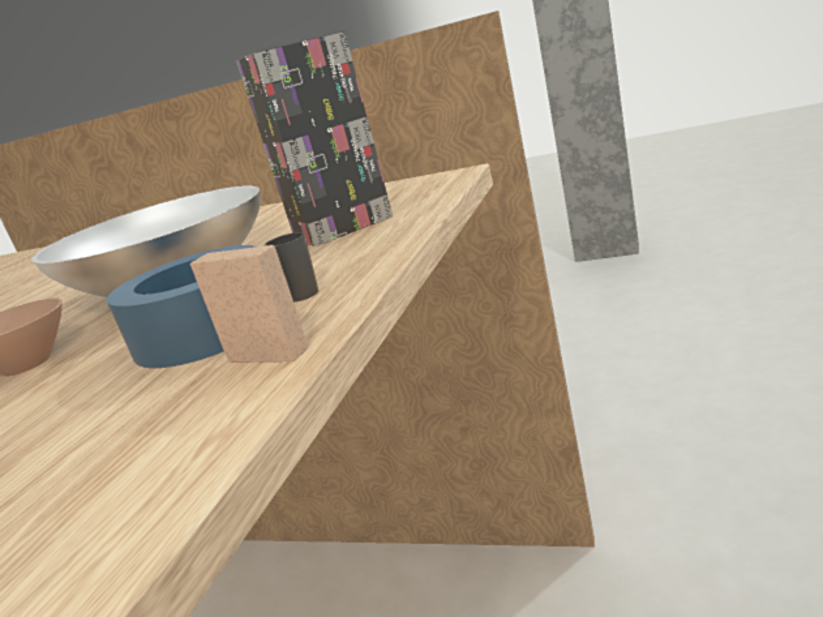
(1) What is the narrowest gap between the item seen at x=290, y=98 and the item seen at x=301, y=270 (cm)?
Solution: approximately 12.8 centimetres
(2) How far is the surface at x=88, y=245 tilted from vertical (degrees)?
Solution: approximately 28°
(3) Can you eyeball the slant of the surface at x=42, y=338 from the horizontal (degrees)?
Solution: approximately 56°
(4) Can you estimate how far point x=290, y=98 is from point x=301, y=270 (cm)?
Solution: approximately 20.4 centimetres
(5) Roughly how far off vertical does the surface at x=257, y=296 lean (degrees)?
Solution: approximately 0°
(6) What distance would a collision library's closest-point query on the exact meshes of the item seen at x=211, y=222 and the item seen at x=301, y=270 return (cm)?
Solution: approximately 8.0 centimetres
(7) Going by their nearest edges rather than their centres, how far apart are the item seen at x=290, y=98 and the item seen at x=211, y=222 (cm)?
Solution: approximately 2.1 centimetres
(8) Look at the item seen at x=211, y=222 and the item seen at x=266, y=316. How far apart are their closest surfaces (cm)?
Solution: approximately 14.8 centimetres
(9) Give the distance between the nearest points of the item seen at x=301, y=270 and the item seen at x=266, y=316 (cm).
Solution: approximately 7.8 centimetres
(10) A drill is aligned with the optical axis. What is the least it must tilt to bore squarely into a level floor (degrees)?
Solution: approximately 69°
